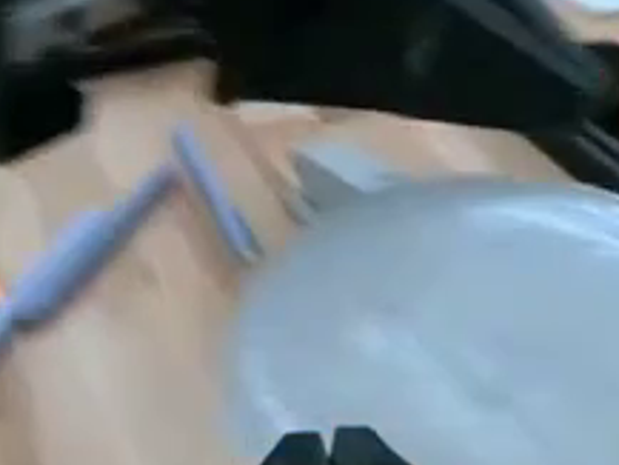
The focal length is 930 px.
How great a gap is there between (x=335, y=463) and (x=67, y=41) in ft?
0.356

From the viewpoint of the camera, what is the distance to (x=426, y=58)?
7.94 inches

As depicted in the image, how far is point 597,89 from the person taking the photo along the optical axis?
197 millimetres

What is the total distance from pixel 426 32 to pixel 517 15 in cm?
1.9

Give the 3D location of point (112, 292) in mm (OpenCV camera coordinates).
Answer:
(-91, 28, 419)

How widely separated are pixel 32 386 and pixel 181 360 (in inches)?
2.43

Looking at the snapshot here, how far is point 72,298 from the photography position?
1.359ft

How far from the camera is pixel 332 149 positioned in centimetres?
45.6

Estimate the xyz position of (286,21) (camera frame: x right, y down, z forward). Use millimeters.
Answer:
(-6, -45, 207)

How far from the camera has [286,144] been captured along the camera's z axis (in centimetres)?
52.7

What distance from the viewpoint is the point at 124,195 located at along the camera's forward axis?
483 mm

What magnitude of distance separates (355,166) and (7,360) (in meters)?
0.178

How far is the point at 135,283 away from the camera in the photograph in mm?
425

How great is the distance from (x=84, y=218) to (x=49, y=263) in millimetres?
41

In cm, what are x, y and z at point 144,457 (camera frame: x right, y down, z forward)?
(-6.3, 8.5, 34.0)

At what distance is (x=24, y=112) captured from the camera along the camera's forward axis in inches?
7.05

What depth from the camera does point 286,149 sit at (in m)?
0.521
